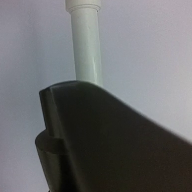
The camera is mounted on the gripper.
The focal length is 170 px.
**Question:** Please state the horizontal and vertical adjustment that aligns the gripper's axis with the white pipe @ 86,52. Give it in centimeters.
**Answer:** 0.0 left, then 5.9 up

**Question:** Is the white pipe @ 86,52 beyond where the jaws end up after a 4 cm advance along their pointing direction?
**Answer:** yes

